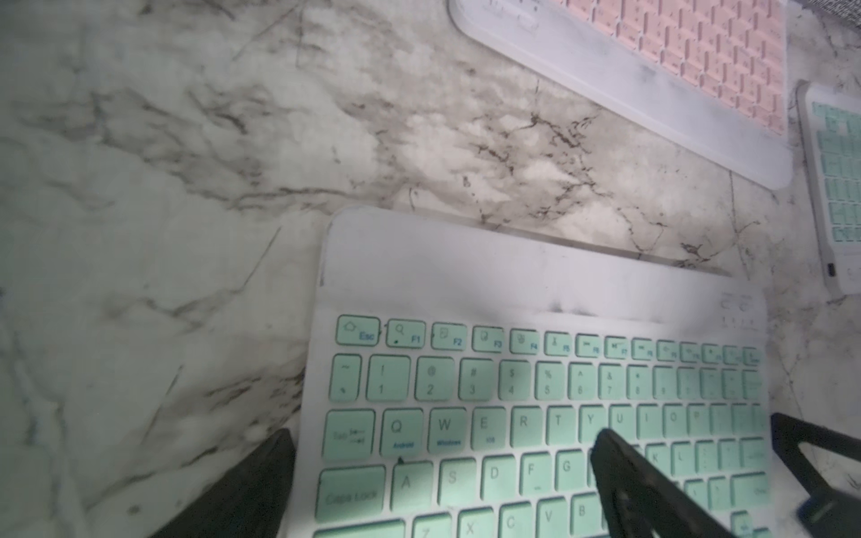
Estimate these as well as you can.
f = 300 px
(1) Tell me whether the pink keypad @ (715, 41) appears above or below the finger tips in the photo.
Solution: Above
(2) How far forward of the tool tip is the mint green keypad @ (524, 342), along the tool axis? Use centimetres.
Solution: 3.2 centimeters
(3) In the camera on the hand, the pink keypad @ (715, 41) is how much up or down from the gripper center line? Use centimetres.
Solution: Up: 12.3 centimeters
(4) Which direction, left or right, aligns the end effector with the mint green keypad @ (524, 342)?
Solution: Right
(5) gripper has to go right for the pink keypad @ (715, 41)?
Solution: Yes
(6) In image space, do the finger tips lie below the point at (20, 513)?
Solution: No
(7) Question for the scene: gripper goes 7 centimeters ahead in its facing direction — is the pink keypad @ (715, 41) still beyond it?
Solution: Yes
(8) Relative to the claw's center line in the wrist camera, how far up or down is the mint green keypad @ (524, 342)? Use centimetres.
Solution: Up: 1.2 centimeters
